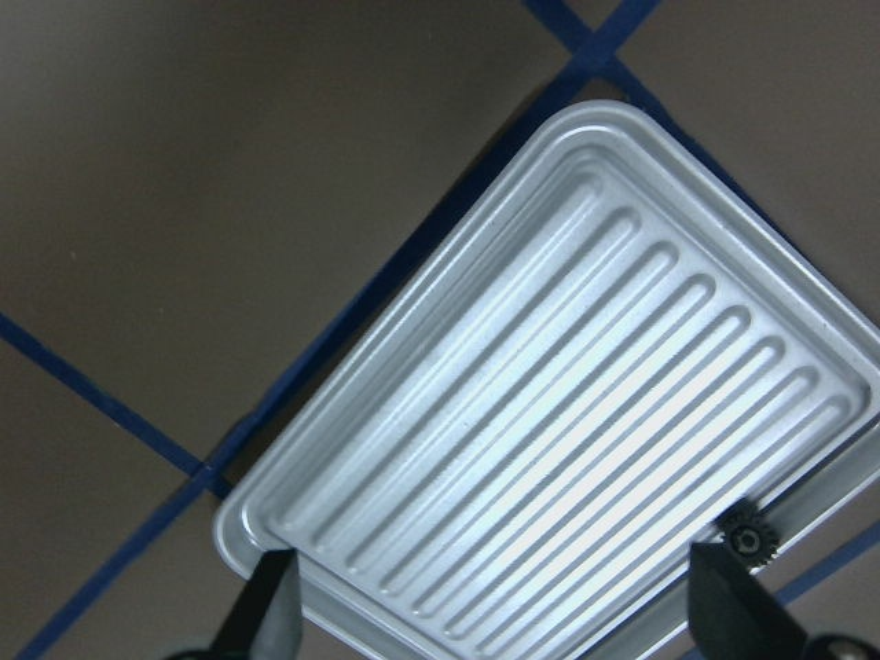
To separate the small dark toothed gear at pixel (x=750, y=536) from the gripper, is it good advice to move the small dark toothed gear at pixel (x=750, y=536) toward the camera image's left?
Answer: no
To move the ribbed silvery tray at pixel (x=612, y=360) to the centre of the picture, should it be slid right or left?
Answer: left
